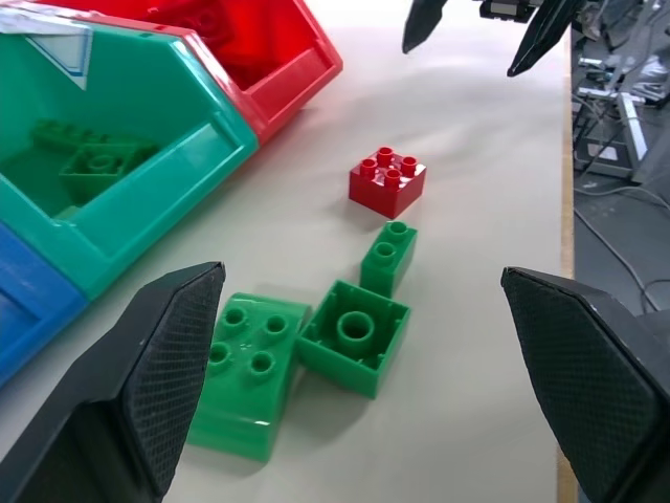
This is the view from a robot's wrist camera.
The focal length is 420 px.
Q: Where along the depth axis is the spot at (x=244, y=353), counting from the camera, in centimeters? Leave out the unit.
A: 14.4
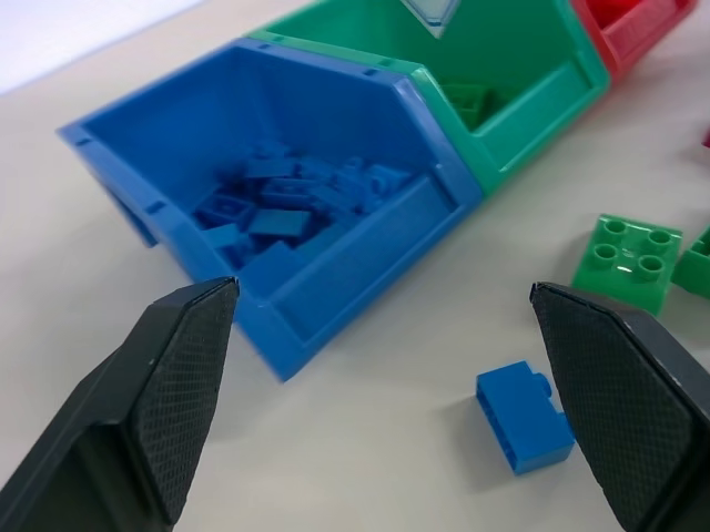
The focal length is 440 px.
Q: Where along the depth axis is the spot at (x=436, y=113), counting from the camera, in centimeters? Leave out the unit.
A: 19.0
